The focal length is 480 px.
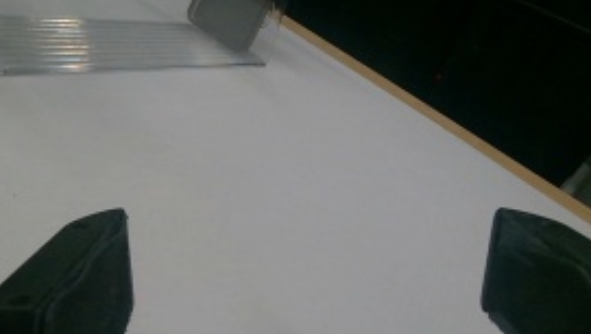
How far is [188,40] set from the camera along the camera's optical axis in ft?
1.38

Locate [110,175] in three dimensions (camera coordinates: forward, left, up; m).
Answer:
(0.256, 0.103, -0.005)

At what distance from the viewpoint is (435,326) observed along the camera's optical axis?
0.24m

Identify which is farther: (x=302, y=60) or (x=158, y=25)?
(x=302, y=60)

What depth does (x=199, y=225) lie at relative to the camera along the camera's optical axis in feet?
0.81

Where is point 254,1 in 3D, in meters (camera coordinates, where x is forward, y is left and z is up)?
(0.424, 0.037, 0.144)

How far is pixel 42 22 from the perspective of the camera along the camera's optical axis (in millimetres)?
311

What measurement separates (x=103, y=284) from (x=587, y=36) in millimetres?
1186

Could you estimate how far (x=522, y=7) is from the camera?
3.630 feet

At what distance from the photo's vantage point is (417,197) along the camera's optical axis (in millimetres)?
353

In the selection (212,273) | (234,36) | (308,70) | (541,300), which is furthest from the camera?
(308,70)

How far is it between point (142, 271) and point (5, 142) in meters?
0.12

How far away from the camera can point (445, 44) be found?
60.38 inches

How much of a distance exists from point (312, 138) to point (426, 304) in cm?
16.4

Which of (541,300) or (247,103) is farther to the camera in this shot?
(247,103)

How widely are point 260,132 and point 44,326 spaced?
0.30 m

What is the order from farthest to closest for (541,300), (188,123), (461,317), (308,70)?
(308,70) → (188,123) → (461,317) → (541,300)

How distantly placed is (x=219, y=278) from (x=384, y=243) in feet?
0.38

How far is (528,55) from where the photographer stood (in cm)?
186.1

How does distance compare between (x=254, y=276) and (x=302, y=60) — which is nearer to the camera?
(x=254, y=276)

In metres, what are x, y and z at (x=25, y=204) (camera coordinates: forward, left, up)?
(0.218, 0.130, -0.018)

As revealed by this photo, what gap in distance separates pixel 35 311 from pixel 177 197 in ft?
0.67

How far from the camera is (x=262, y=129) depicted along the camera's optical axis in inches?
14.22
